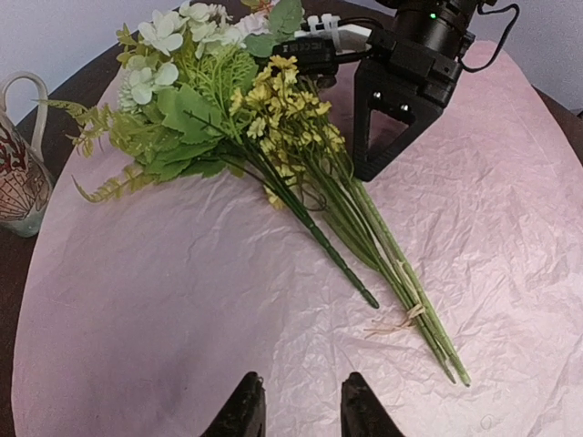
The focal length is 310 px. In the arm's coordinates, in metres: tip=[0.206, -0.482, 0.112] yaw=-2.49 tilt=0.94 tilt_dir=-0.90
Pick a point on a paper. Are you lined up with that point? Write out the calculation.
Paper: at (170, 290)
Where the gripper would land if lowered vertically: (303, 386)
Offset right in the picture: about -0.096 m
Offset up in the picture: about 0.061 m
Picture right, in the arm's axes = (cos(yaw), sin(yaw)) = (cos(-2.49), sin(-2.49)) = (-0.795, -0.606)
Picture up, in the arm's axes = (-sin(yaw), cos(yaw)) = (0.606, -0.795)
Move = offset right * picture right + offset up * picture up = -0.096 * (-0.795, -0.606) + 0.061 * (0.606, -0.795) = (0.113, 0.010) m
New position = tip + move = (0.206, -0.482) + (0.113, 0.010) = (0.319, -0.472) m
Distance to move = sqrt(0.113^2 + 0.010^2) = 0.113 m
Lined up (within 0.02 m)? 0.113 >= 0.02, so no
